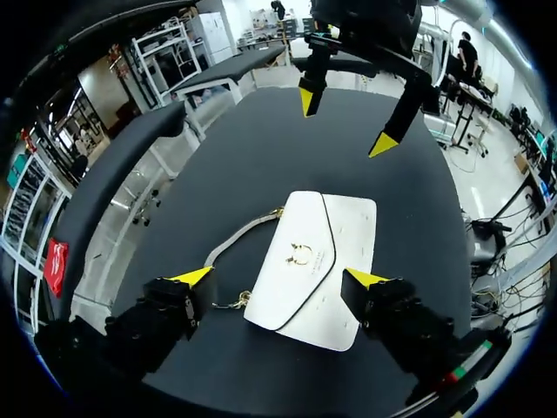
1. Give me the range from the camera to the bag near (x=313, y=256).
About 21.4 cm.
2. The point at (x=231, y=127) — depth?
Approximately 53.3 cm.
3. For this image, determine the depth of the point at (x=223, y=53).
Maybe 317.4 cm.
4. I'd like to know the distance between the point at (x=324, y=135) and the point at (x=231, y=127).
Just about 29.3 cm.
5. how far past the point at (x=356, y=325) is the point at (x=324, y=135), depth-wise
The point at (x=324, y=135) is farther by 27.2 cm.
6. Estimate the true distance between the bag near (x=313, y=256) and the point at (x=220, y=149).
39.3 cm
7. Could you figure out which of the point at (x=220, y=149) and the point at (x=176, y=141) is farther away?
The point at (x=176, y=141) sits farther back.
